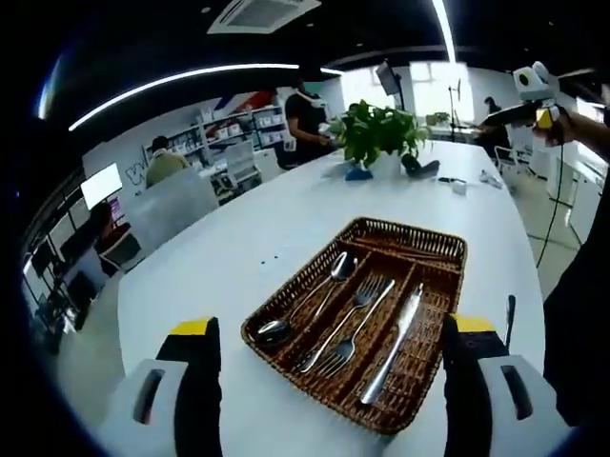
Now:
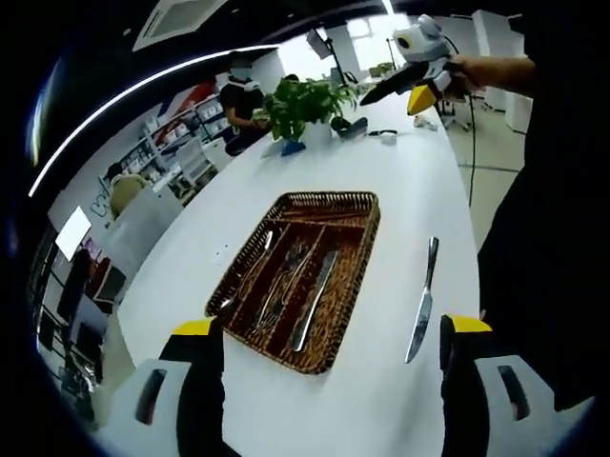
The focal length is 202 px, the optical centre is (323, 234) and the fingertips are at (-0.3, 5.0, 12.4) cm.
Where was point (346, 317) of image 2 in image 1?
[430, 372]
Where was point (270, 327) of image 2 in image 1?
[330, 369]
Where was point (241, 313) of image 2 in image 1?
[297, 346]
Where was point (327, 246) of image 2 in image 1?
[411, 286]
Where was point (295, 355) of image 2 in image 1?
[361, 407]
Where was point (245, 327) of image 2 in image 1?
[294, 363]
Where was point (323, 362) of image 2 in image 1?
[396, 421]
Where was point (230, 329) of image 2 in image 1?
[276, 362]
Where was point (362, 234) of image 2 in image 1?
[458, 281]
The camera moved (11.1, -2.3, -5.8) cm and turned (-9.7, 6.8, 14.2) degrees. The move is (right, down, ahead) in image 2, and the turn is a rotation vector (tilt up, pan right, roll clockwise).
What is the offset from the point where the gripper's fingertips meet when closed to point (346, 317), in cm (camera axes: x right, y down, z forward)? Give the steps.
Same point in image 1: (430, 372)
Lens distortion: too large to triangulate
Depth ~ 27.7 cm
Right of the camera ~ 3.3 cm
Down from the camera ~ 12.2 cm
Offset = (right, down, depth) - fingertips = (3.3, 12.2, 27.7) - (-0.3, 5.0, 12.4) = (3.6, 7.2, 15.3) cm
Between the fingers? no
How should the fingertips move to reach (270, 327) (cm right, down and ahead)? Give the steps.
Same point in image 1: (330, 369)
Lens distortion: too large to triangulate
Depth ~ 31.1 cm
Right of the camera ~ -9.2 cm
Down from the camera ~ 16.0 cm
Offset = (right, down, depth) - fingertips = (-9.2, 16.0, 31.1) - (-0.3, 5.0, 12.4) = (-8.9, 11.0, 18.7) cm
Between the fingers? no
